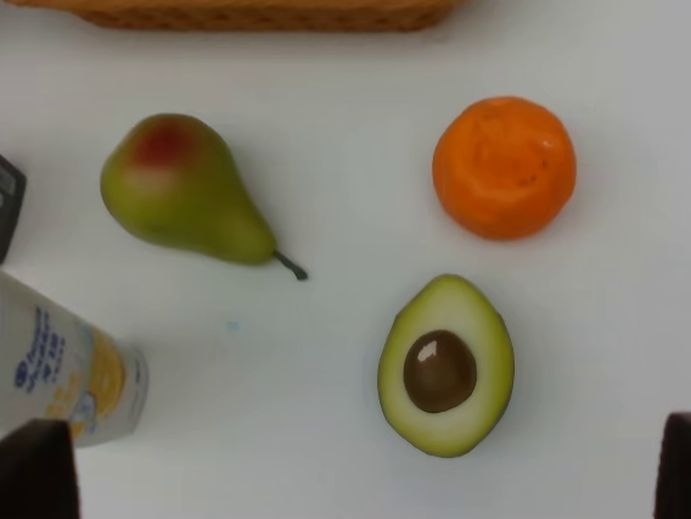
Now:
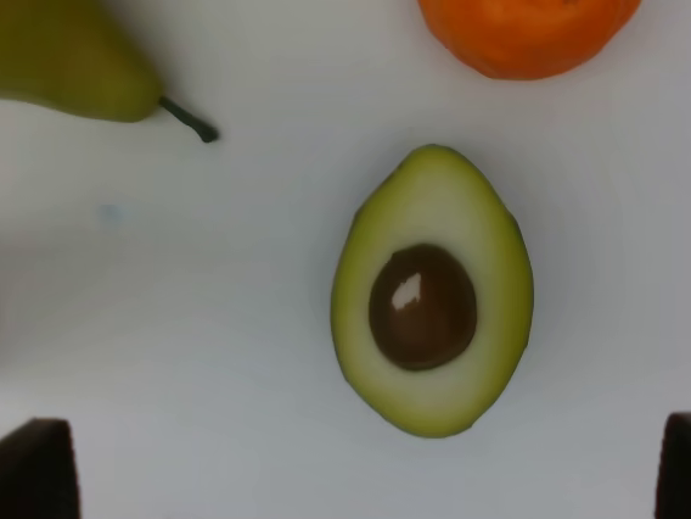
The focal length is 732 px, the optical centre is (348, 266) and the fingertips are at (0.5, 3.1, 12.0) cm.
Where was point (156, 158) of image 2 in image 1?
[266, 291]
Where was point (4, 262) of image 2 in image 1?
[157, 357]
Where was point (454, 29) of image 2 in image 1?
[455, 203]
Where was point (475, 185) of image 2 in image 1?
[473, 296]
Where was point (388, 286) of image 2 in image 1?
[415, 351]
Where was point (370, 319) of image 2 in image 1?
[404, 379]
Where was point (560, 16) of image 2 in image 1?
[519, 194]
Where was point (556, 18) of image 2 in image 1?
[517, 195]
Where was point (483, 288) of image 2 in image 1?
[480, 357]
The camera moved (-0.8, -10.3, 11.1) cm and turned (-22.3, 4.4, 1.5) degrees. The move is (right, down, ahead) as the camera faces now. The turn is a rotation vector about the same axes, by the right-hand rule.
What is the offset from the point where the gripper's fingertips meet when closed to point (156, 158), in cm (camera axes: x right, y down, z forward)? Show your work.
Same point in image 1: (266, 291)
Lens distortion: small
With the camera's turn undone = (266, 291) rotated by (22.3, -4.4, -1.5) degrees = (197, -4)
Shift in y = -4 - 158 = -162 px
Pixels from centre = -4 - 266 = -270 px
Depth = (focal length · move down - pixels from centre · move ahead) / shift = (732 · (-10.3) - (-270) · 11.1) / (-162) = (-7539.6 - (-2997)) / (-162) = -4542.6 / (-162) = 28.0 cm
Right of the camera = (x - centre x) · depth / focal length = (156 - 348) · 28.0 / 732 = -7.3 cm
Down from the camera = (y - centre y) · depth / focal length = (158 - 266) · 28.0 / 732 = -4.1 cm
Offset = (right, down, depth) - fingertips = (-7.3, -4.1, 28.0) - (0.5, 3.1, 12.0) = (-7.8, -7.2, 16.0) cm
Would the fingertips close on that exact spot? no
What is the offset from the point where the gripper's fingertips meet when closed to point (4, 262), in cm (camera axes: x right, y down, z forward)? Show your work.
Same point in image 1: (157, 357)
Lens distortion: small
With the camera's turn undone = (157, 357) rotated by (22.3, -4.4, -1.5) degrees = (88, 72)
Shift in y = 72 - 262 = -190 px
Pixels from centre = 72 - 266 = -194 px
Depth = (focal length · move down - pixels from centre · move ahead) / shift = (732 · (-10.3) - (-194) · 11.1) / (-190) = (-7539.6 - (-2153.4)) / (-190) = -5386.2 / (-190) = 28.3 cm
Right of the camera ≈ -13.2 cm
Down from the camera ≈ -0.2 cm
Offset = (right, down, depth) - fingertips = (-13.2, -0.2, 28.3) - (0.5, 3.1, 12.0) = (-13.7, -3.3, 16.3) cm
Would the fingertips close on that exact spot? no
